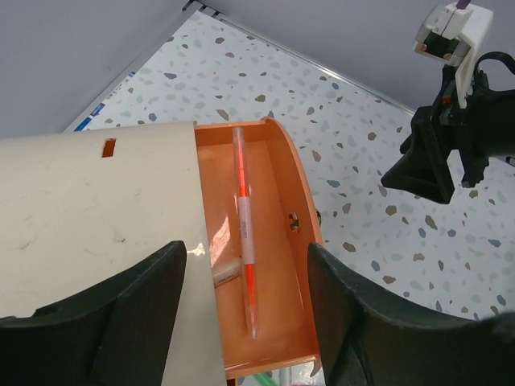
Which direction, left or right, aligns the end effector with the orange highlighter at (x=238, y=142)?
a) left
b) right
a
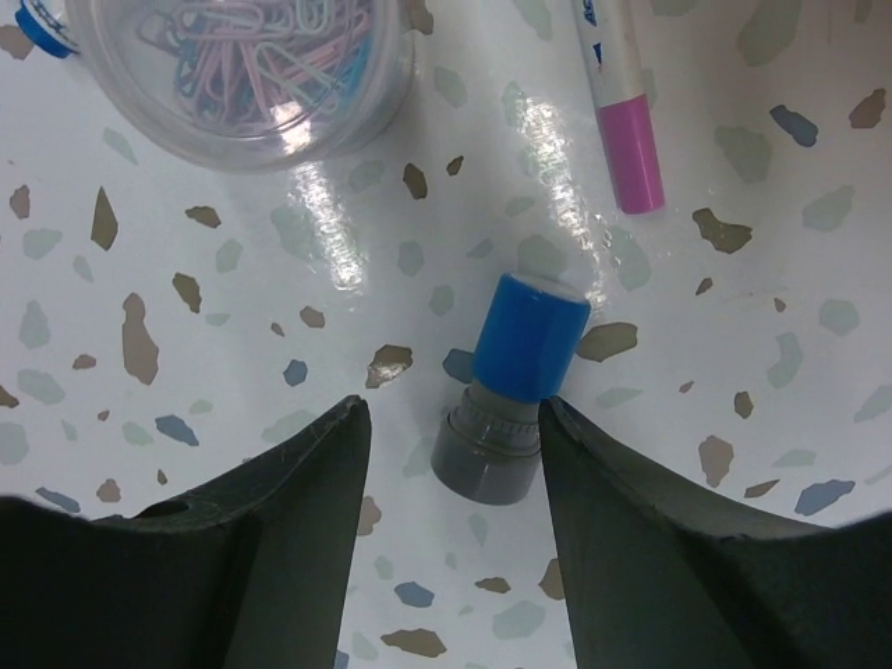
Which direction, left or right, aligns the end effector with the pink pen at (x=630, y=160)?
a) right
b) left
a
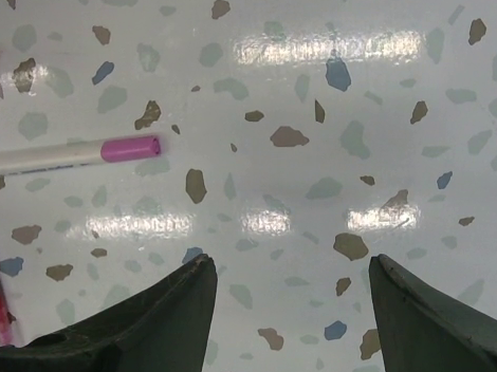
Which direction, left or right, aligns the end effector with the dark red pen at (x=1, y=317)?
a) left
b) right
a
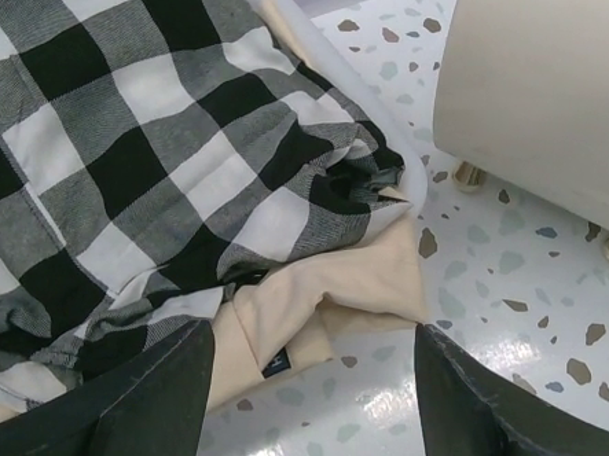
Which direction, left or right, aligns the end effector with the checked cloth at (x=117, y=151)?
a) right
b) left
b
